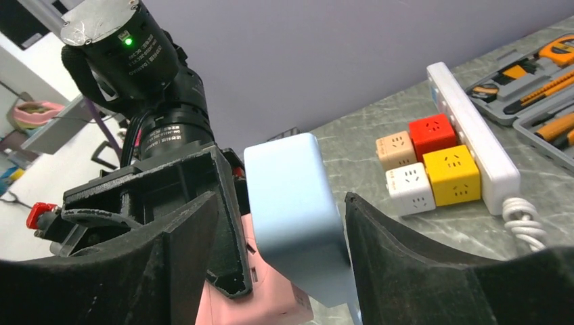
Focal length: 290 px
which way must the yellow cube adapter at [453, 172] travel sideways to end up centred in the photo?
Answer:
Left.
As seen in the picture, which way should the gripper move horizontally to make room between itself and the white plastic power strip?
Answer:
Left.
Which sideways move, left or right, lines the gripper up with the red cube adapter at [433, 137]?
Answer:
Right.
